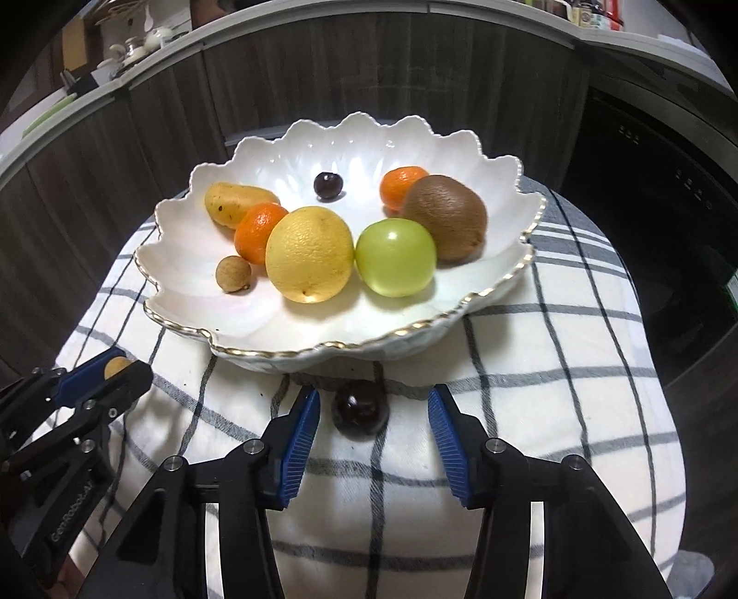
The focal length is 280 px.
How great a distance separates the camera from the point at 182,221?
0.185 meters

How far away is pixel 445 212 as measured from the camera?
162 millimetres

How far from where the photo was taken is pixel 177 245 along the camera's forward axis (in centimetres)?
17.2

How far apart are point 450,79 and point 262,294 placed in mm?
667

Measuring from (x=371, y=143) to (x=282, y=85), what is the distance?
1.780 ft

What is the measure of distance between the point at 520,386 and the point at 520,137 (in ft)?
2.346

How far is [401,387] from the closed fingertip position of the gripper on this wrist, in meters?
0.026

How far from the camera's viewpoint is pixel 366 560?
9.8 centimetres

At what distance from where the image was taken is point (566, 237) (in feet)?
0.753

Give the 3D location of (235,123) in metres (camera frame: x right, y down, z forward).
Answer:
(-0.398, -0.560, 0.607)

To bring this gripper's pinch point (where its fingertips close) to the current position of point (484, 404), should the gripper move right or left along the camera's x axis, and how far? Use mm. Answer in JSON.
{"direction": "right", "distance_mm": 60}

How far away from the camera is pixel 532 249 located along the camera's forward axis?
0.110 meters

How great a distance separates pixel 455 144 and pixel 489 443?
0.249 meters

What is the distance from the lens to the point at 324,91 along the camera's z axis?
53.7cm

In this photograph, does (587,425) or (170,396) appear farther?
(170,396)

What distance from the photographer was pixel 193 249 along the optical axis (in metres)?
0.188

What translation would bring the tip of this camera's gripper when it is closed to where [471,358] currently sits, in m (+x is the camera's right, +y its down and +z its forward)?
(0.057, -0.012, 0.032)

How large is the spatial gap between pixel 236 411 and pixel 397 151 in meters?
0.268

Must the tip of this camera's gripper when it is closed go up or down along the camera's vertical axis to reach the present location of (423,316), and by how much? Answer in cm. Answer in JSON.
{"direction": "up", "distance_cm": 3.7}

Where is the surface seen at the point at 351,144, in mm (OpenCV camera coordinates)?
(-23, -182, 258)

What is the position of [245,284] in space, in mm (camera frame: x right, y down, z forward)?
(-88, -23, 182)

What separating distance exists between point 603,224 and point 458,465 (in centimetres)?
64.8

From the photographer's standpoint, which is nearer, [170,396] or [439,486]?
[439,486]

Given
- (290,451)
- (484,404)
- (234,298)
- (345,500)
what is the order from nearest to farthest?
(290,451)
(345,500)
(484,404)
(234,298)

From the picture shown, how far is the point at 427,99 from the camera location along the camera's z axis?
1.737ft

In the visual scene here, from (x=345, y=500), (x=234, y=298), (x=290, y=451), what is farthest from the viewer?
(x=234, y=298)
